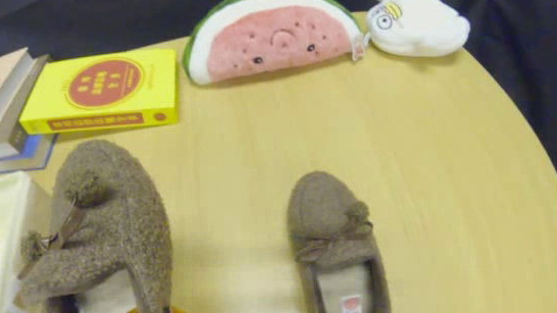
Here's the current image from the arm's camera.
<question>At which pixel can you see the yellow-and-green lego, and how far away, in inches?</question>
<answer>Not in frame.</answer>
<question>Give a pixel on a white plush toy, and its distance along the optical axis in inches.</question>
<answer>(417, 23), 19.2 inches</answer>
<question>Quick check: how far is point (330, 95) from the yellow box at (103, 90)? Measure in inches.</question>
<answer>14.1</answer>
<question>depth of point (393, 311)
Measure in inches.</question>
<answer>11.6</answer>
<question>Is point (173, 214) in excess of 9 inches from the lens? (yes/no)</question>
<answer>Yes.</answer>
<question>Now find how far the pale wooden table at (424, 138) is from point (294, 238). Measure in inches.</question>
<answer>10.7</answer>
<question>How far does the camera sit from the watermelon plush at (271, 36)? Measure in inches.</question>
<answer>18.9</answer>
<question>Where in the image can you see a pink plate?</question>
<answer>Pink plate not visible.</answer>
